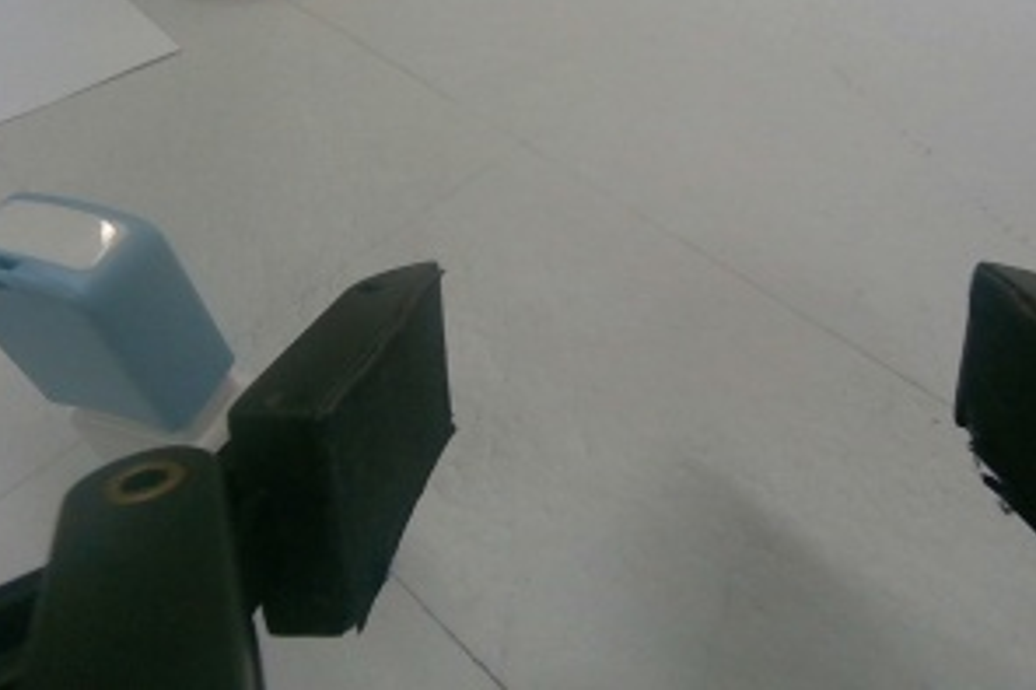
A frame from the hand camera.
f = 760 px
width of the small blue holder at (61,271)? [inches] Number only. 1.4
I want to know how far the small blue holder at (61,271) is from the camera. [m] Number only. 0.089
